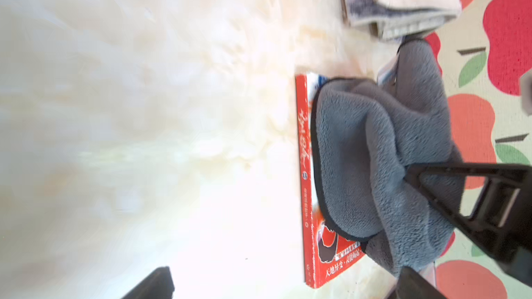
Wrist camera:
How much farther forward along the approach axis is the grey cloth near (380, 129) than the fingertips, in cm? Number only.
12.3
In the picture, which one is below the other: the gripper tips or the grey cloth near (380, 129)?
The gripper tips.
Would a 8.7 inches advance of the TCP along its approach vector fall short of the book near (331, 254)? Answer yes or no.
No.
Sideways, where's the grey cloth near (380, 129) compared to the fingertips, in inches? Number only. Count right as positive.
3.2
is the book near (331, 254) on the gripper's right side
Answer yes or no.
Yes.
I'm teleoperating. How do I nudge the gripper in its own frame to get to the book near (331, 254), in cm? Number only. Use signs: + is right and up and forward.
5.0, -12.3, 11.2
